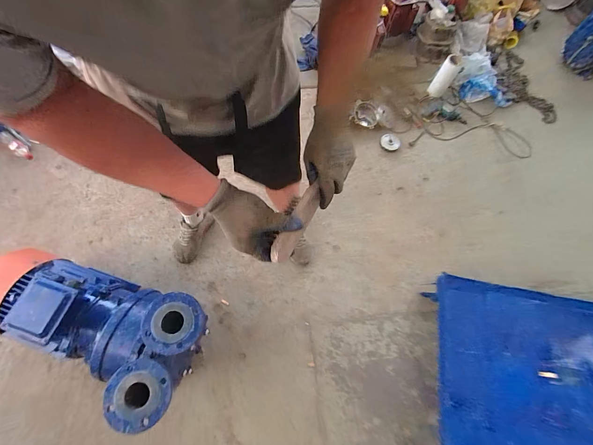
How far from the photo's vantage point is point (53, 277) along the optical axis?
0.907 metres

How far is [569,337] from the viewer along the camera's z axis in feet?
3.445

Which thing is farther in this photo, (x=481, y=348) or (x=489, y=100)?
(x=489, y=100)

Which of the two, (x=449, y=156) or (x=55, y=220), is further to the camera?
(x=449, y=156)

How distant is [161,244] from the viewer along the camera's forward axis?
131.9cm

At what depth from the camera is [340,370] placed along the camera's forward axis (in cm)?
115.1

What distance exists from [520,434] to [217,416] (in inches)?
42.90

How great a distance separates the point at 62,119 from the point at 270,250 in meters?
0.311

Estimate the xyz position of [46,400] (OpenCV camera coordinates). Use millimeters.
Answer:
(-981, 697, 1072)

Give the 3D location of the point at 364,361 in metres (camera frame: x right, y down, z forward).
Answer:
(0.285, 0.587, 1.151)

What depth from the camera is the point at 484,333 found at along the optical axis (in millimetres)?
1049

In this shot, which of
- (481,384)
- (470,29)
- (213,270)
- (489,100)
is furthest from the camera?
(470,29)

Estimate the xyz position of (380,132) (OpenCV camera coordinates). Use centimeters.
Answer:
(50.7, -54.3, 164.7)

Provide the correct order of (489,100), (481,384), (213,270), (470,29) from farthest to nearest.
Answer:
(470,29)
(489,100)
(213,270)
(481,384)

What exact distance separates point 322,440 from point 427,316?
66.4 centimetres

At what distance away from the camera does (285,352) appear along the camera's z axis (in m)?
1.170

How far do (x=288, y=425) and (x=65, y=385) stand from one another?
907mm

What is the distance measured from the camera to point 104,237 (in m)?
1.318

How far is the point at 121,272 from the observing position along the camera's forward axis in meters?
1.252

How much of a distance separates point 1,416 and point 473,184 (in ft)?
7.912

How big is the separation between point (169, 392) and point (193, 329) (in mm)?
169

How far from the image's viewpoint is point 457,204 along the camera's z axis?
154.3 cm
